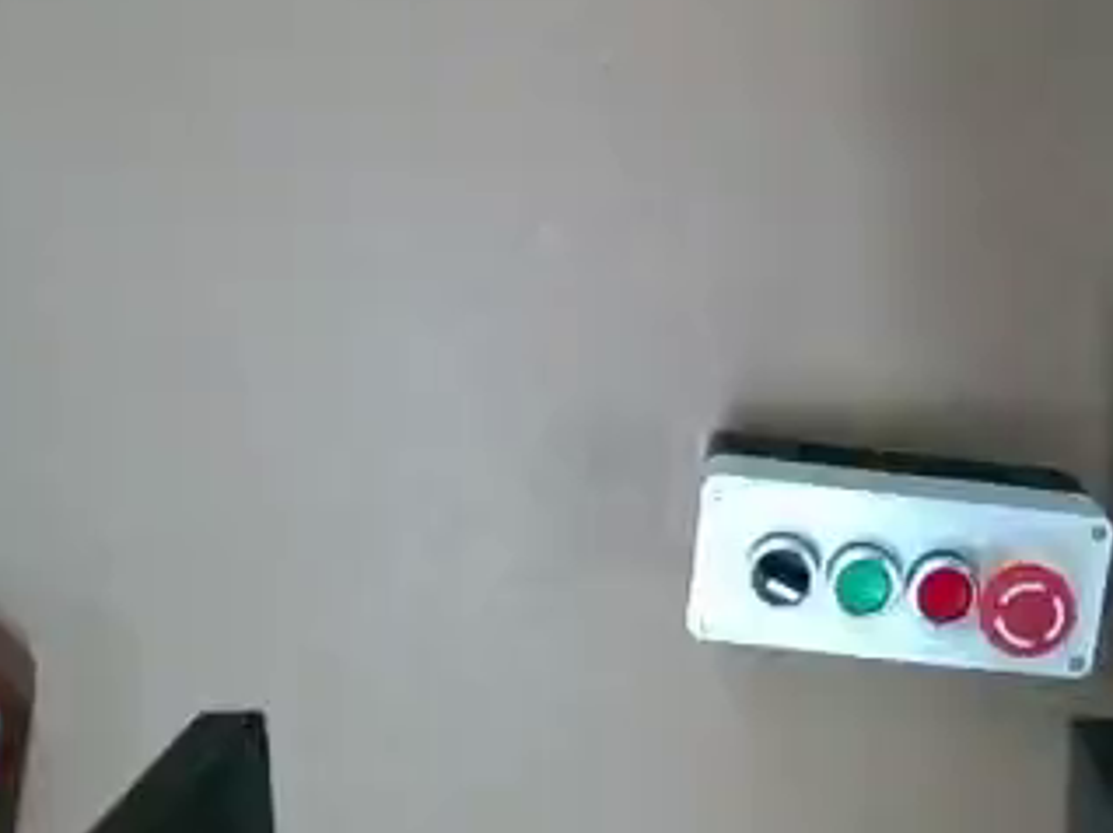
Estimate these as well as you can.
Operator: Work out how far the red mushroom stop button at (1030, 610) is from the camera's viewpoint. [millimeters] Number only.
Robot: 541
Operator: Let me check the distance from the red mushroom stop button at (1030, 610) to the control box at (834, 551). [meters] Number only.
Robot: 0.08
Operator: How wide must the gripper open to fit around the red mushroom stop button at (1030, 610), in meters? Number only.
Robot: 0.04
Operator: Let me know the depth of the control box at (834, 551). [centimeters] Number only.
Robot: 56
